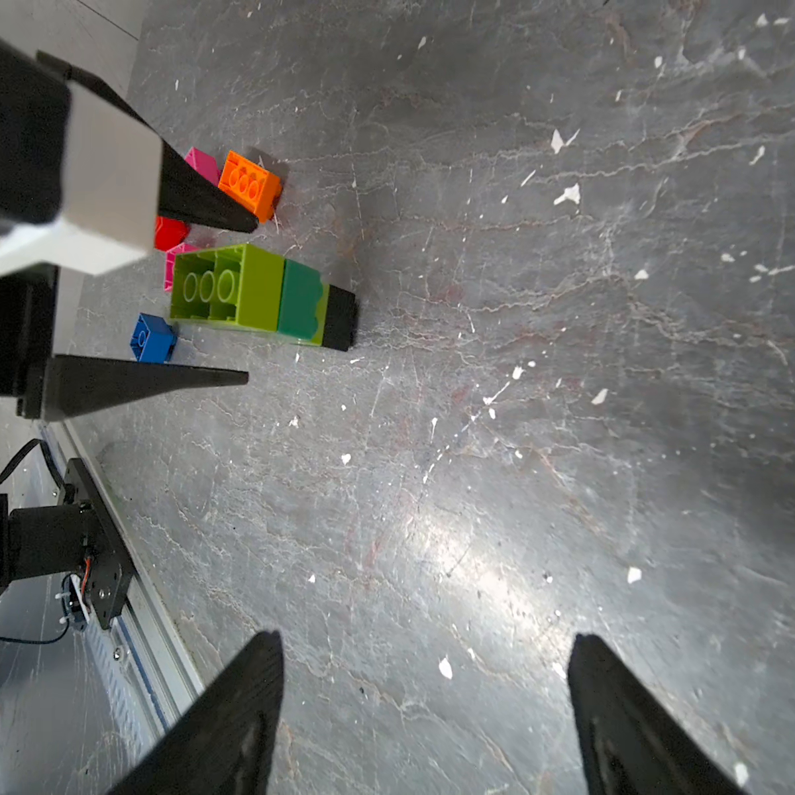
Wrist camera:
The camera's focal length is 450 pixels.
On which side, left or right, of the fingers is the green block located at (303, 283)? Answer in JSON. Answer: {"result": "left"}
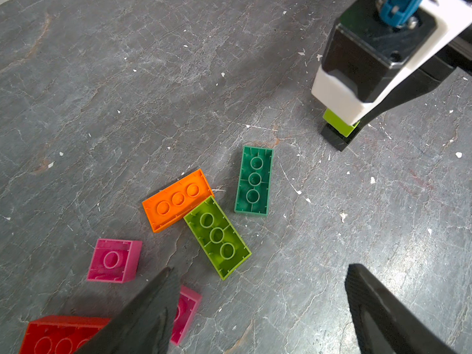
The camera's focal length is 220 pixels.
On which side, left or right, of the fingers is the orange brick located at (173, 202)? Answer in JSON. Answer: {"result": "left"}
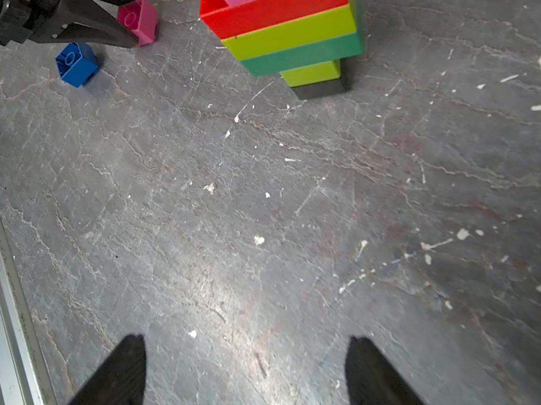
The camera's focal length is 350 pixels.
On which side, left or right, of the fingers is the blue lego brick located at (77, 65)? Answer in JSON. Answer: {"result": "left"}
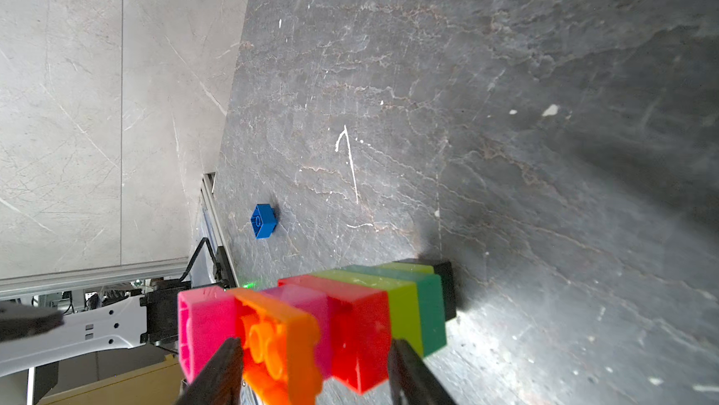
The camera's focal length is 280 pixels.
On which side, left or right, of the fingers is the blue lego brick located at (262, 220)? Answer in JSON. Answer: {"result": "left"}
